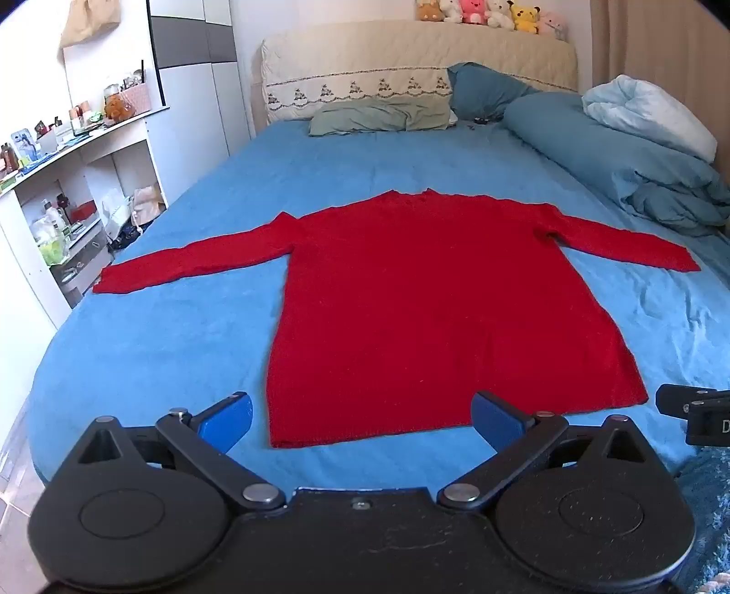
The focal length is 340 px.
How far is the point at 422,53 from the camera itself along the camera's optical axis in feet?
4.316

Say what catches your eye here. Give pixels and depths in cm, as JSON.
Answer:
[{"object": "red sweater", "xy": [424, 297], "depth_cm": 42.3}, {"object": "bed", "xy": [159, 329], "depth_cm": 42.2}]

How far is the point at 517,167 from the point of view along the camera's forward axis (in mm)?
819

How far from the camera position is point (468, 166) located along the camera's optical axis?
2.758 ft

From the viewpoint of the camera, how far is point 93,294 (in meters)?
0.505

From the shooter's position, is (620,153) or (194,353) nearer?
(194,353)

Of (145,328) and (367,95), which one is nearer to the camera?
(145,328)

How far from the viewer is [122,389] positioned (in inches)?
13.44

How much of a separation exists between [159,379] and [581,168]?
1.035 m

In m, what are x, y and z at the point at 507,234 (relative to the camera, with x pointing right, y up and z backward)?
(0.252, 0.148, -0.530)

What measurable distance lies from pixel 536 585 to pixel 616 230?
738 mm

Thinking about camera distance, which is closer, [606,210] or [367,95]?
[606,210]

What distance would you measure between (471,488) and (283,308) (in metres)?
0.389

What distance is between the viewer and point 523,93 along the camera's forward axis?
49.08 inches

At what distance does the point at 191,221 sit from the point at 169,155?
22.18 inches

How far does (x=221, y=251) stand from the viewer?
551 mm

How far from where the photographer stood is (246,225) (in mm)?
652

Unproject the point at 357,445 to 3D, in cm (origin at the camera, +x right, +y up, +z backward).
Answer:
(-0.3, -11.0, -28.5)
